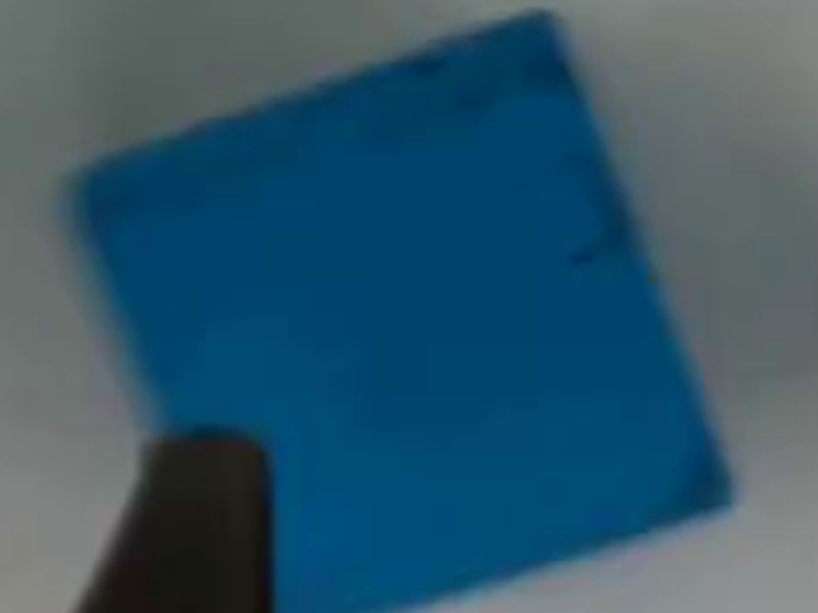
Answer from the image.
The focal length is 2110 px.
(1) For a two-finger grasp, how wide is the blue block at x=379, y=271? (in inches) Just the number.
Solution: 1.9
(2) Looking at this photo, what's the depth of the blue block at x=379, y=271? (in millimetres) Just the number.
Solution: 198
